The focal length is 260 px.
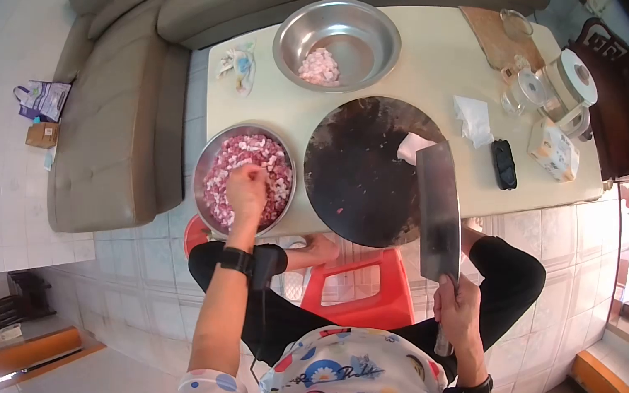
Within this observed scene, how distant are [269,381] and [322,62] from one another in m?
0.693

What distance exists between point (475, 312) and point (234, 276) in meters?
0.362

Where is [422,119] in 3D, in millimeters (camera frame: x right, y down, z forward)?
(231, -166, 489)

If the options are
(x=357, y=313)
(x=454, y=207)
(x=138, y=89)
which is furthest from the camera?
(x=138, y=89)

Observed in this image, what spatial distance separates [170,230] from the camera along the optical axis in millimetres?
1182

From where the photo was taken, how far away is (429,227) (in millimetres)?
382

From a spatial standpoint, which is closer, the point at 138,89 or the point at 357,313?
the point at 357,313

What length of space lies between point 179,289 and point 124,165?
0.725 m

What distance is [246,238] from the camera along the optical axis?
409 millimetres

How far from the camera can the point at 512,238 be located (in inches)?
34.39

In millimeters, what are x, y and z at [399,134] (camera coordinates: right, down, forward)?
(177, -129, 499)

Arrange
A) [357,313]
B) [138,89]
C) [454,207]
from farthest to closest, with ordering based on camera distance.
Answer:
1. [138,89]
2. [357,313]
3. [454,207]

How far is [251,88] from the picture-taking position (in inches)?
24.36

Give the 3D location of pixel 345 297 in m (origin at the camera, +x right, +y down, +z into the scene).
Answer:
(0.133, 0.417, 1.000)

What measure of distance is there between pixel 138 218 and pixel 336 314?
2.616 ft

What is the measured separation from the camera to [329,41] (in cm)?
57.5

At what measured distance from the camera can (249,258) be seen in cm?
39.5

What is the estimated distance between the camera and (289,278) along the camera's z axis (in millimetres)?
1028

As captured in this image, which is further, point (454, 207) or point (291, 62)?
point (291, 62)

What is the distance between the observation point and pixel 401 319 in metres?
0.484

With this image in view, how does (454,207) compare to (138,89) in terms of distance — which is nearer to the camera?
(454,207)

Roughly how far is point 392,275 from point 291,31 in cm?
68.7

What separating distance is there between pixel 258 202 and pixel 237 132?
0.241 m
